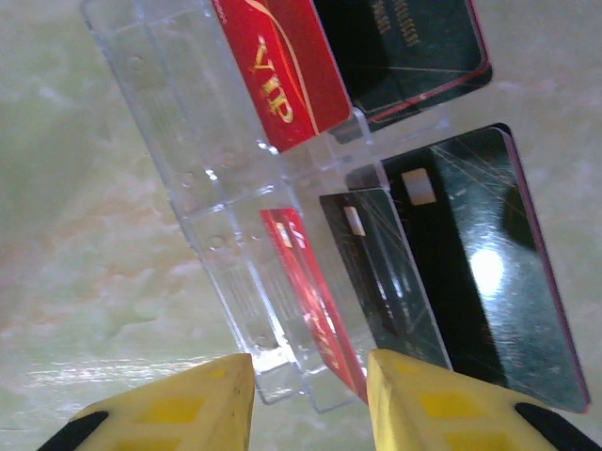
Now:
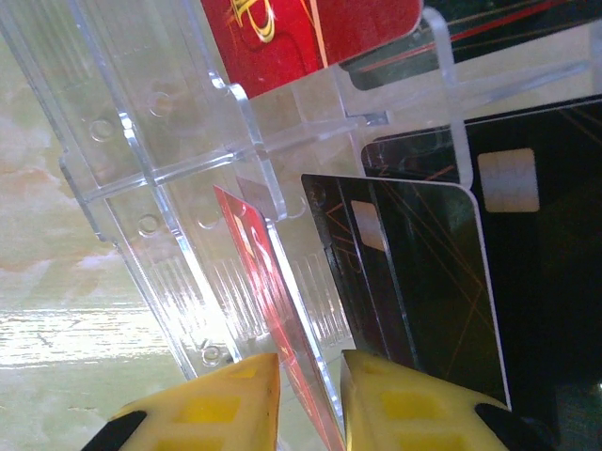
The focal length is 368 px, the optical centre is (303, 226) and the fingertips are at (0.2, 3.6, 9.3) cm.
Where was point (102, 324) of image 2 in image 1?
[185, 317]
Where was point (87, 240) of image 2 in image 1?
[176, 253]
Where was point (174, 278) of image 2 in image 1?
[235, 281]
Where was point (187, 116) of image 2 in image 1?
[243, 166]
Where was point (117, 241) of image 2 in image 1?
[199, 252]
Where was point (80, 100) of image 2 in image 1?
[174, 161]
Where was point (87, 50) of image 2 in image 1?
[182, 129]
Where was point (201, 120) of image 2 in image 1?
[252, 168]
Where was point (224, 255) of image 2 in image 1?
[269, 259]
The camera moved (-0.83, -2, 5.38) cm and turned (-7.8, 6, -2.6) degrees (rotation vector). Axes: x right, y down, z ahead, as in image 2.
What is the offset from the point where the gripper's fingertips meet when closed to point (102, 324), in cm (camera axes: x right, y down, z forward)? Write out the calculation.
Match in image 1: (185, 317)
Lens distortion: small
With the camera's turn undone = (185, 317) rotated by (7.8, -6, 2.6) degrees = (141, 261)
Parallax in y = 261 - 324 = -63 px
Pixels from centre = 261 - 226 = 35 px
Depth = (focal length · move down - pixels from centre · move ahead) / parallax = (368 · (-2) - 35 · 5.38) / (-63) = (-736 - 188.3) / (-63) = -924.3 / (-63) = 14.7 cm
Right of the camera = (x - centre x) · depth / focal length = (102 - 303) · 14.7 / 368 = -8.0 cm
Down from the camera = (y - centre y) · depth / focal length = (324 - 226) · 14.7 / 368 = 3.9 cm
Offset = (right, down, depth) - fingertips = (-8.0, 3.9, 14.7) - (0.2, 3.6, 9.3) = (-8.2, 0.3, 5.4) cm
Between the fingers? no
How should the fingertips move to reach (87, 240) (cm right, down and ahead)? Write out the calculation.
Match in image 1: (176, 253)
Lens distortion: small
With the camera's turn undone = (176, 253) rotated by (7.8, -6, 2.6) degrees = (131, 196)
Parallax in x = 131 - 87 = 44 px
Pixels from centre = 131 - 303 = -172 px
Depth = (focal length · move right - pixels from centre · move ahead) / parallax = (368 · (-0.83) - (-172) · 5.38) / 44 = (-305.44 - (-925.36)) / 44 = 619.92 / 44 = 14.1 cm
Right of the camera = (x - centre x) · depth / focal length = (87 - 303) · 14.1 / 368 = -8.3 cm
Down from the camera = (y - centre y) · depth / focal length = (240 - 226) · 14.1 / 368 = 0.5 cm
Offset = (right, down, depth) - fingertips = (-8.3, 0.5, 14.1) - (0.2, 3.6, 9.3) = (-8.5, -3.1, 4.8) cm
Between the fingers? no
